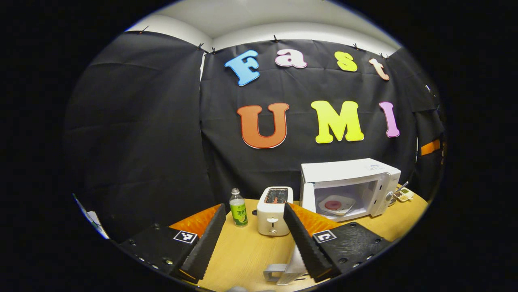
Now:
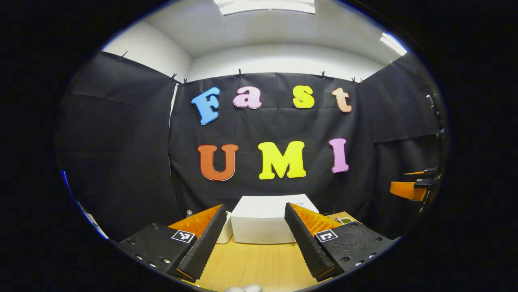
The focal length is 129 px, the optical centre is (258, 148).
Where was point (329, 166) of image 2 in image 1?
[383, 130]
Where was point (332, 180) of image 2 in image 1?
[388, 145]
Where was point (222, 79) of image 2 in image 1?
[257, 44]
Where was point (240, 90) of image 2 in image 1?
[280, 52]
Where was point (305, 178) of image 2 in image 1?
[363, 142]
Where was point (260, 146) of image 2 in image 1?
[313, 104]
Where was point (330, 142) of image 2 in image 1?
[380, 104]
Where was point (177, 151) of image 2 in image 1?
[211, 117]
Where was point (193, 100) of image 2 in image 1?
[227, 64]
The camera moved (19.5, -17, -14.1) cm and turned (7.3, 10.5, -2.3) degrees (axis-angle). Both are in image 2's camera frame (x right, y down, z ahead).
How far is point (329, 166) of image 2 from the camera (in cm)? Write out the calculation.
Same point in image 1: (383, 130)
Lens distortion: too large to triangulate
Depth ≈ 84.0 cm
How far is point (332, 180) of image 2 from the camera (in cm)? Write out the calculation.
Same point in image 1: (388, 145)
Lens distortion: too large to triangulate
Depth ≈ 83.1 cm
